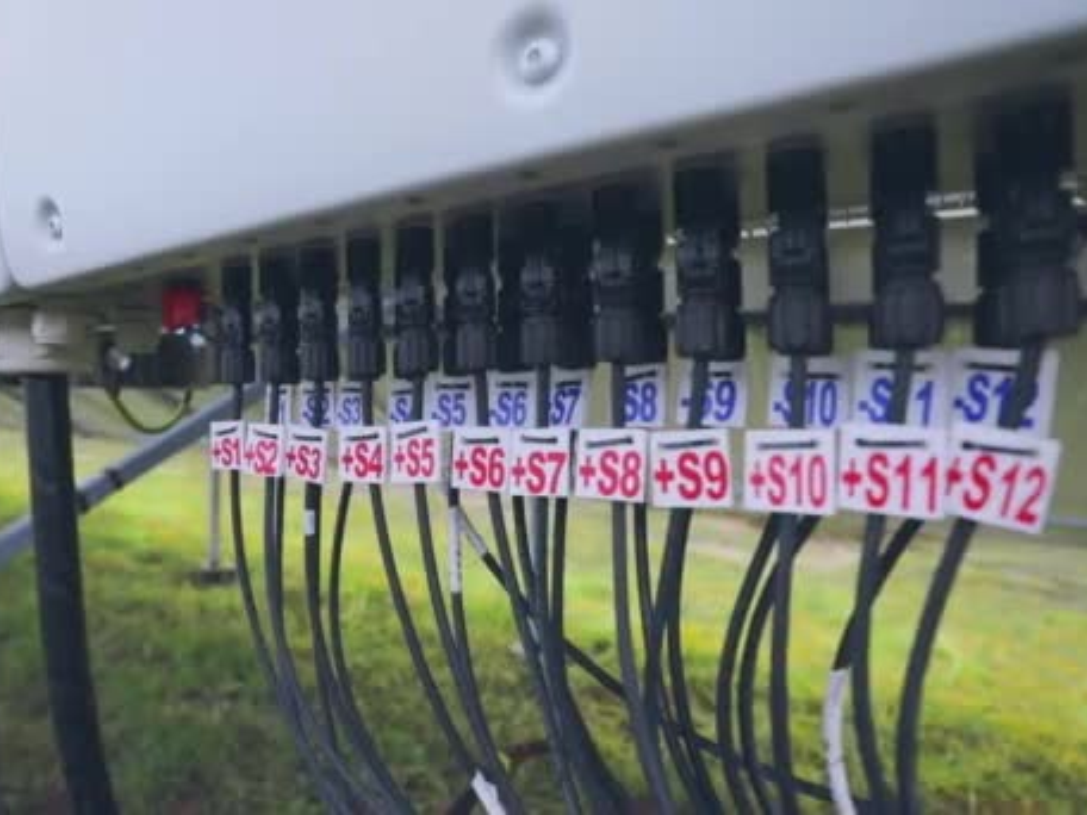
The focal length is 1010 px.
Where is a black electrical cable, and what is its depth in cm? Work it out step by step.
Location: (313, 582)
Edge pixels: (313, 387), (332, 749)
Size in pixels = sqrt((332 - 313)^2 + (749 - 387)^2) = 362 px
Real size: about 15.6 cm
Distance from the camera = focal length * real size / size in pixels = 1010 * 15.6 / 362 = 43.5 cm
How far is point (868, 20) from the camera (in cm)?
20.4
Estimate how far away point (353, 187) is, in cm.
28.2
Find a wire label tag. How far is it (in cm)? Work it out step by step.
Location: (892, 470)
Edge pixels: (840, 463), (942, 477)
Size in pixels = sqrt((942 - 840)^2 + (477 - 463)^2) = 103 px
Real size: about 2.7 cm
Distance from the camera = focal length * real size / size in pixels = 1010 * 2.7 / 103 = 26.5 cm
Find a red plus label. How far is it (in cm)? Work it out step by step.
Location: (1002, 477)
Edge pixels: (949, 456), (1052, 499)
Size in pixels = sqrt((1052 - 949)^2 + (499 - 456)^2) = 112 px
Real size: about 2.8 cm
Distance from the camera = focal length * real size / size in pixels = 1010 * 2.8 / 112 = 25.2 cm
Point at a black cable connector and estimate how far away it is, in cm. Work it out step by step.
Location: (1028, 222)
Edge pixels: (1023, 344), (1030, 94)
Size in pixels = sqrt((1030 - 1023)^2 + (344 - 94)^2) = 250 px
Real size: about 6.3 cm
Distance from the camera = focal length * real size / size in pixels = 1010 * 6.3 / 250 = 25.5 cm
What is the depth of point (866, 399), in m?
0.285
